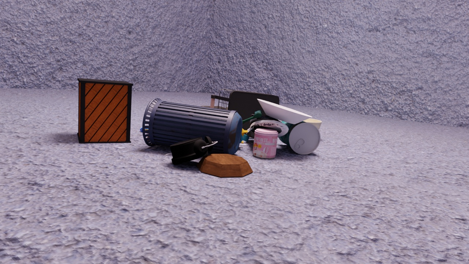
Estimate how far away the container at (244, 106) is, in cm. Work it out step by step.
Edges: (211, 95), (278, 103)
Physical span across the line of sight ≈ 25.6 cm
Span in pixels = sqrt((278 - 211)^2 + (103 - 95)^2) = 67 px
Focal length ≈ 340 px
Distance from the camera = focal length * physical span / span in pixels = 340 * 25.6 / 67 = 129.9 cm
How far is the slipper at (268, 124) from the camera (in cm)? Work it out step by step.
Edges: (247, 129), (288, 128)
Physical span across the line of sight ≈ 13.3 cm
Span in pixels = sqrt((288 - 247)^2 + (129 - 128)^2) = 41 px
Distance from the camera = focal length * physical span / span in pixels = 340 * 13.3 / 41 = 110.3 cm
